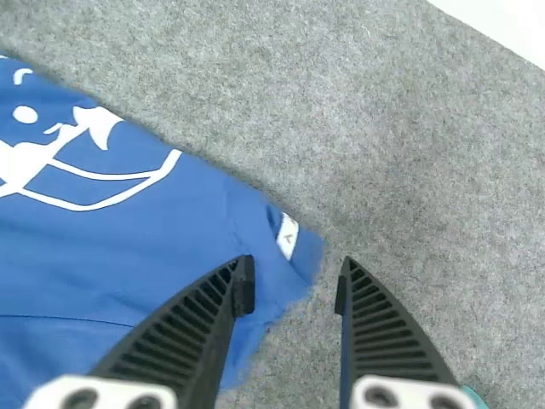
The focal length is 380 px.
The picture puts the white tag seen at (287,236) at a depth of 23.1 cm.
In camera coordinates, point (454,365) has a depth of 26.5 cm.
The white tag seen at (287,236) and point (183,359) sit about 14.8 cm from each other.
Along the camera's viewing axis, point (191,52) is 24.0 cm out.
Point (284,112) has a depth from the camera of 25.0 cm.
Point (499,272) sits 27.7 cm from the camera.
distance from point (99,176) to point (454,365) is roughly 26.0 cm
